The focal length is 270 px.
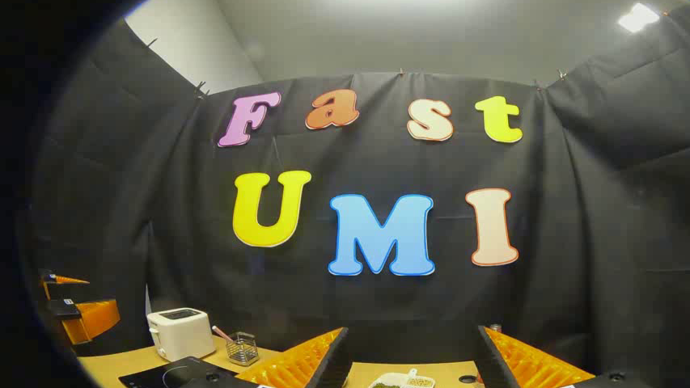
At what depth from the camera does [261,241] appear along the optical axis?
92.7cm

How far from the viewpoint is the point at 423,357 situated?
686mm

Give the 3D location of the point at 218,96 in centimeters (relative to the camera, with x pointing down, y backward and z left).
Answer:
(-63.3, -127.0, 76.3)

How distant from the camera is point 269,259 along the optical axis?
907 mm

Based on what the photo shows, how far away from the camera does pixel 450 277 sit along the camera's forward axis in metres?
0.77

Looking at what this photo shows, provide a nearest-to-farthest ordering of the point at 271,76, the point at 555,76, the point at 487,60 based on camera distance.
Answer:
the point at 555,76, the point at 487,60, the point at 271,76

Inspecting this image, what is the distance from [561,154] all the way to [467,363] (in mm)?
988

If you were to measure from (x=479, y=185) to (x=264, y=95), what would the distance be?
3.636 feet

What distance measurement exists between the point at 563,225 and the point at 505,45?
1544 millimetres

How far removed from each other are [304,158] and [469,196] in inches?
25.43

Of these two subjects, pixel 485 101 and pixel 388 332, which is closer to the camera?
pixel 388 332

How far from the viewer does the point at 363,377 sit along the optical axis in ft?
1.92

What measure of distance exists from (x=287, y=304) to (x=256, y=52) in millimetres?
2525

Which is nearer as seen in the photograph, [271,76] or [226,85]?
[226,85]

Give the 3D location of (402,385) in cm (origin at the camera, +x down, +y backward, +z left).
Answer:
(56.8, -49.7, -11.1)

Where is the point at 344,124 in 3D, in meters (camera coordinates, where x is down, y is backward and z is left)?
(-0.324, -1.051, 0.015)

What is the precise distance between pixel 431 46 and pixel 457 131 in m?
1.19

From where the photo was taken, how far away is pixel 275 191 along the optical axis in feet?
3.25

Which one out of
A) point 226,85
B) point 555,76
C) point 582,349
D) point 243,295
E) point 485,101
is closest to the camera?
point 582,349

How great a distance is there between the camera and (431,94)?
3.455ft

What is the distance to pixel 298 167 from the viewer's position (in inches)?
39.77

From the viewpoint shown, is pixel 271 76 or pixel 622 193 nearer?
pixel 622 193

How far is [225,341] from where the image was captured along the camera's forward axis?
76.9 centimetres
